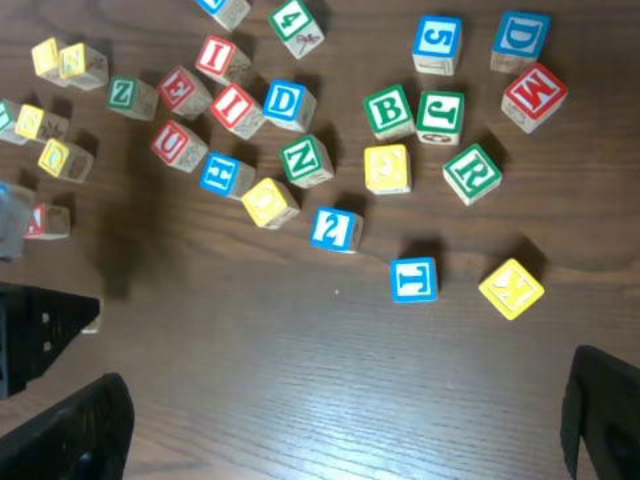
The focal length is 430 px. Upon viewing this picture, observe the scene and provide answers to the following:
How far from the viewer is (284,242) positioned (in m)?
0.367

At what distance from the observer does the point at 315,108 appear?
366 millimetres

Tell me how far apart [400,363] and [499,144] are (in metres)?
0.181

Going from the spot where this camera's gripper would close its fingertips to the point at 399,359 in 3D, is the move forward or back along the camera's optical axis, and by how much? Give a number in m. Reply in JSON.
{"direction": "forward", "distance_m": 0.236}

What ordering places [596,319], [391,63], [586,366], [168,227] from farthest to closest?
[168,227] > [391,63] > [596,319] > [586,366]

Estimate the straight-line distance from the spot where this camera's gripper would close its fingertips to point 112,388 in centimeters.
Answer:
4.7

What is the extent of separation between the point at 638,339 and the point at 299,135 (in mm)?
292

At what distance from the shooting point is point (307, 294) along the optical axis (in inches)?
14.08

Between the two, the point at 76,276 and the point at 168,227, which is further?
the point at 76,276

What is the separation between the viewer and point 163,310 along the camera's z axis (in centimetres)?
40.2

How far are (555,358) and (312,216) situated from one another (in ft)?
0.686

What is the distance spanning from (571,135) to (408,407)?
23.3cm

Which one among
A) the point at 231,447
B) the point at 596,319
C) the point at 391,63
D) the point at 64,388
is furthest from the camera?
the point at 64,388

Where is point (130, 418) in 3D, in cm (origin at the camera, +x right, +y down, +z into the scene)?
(-4.3, 4.0, 9.9)

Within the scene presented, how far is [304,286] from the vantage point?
0.359 m

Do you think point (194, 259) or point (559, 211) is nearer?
point (559, 211)

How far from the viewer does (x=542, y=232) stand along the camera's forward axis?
0.304 meters

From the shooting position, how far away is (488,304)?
312mm

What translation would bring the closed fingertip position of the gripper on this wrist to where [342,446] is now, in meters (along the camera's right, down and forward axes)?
(0.015, 0.128, 0.246)

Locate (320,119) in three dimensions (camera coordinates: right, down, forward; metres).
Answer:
(0.001, -0.102, 0.364)

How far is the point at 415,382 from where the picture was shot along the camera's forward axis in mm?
325

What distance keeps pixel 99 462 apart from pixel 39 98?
0.501 meters

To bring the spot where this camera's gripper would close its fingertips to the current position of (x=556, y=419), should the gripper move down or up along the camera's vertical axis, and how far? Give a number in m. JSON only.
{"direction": "down", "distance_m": 0.090}

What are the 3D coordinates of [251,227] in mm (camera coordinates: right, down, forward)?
(-59, -11, 378)

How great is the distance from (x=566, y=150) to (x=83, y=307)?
0.387 m

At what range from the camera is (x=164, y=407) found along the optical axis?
0.395m

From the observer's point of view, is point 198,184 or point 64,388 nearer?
point 198,184
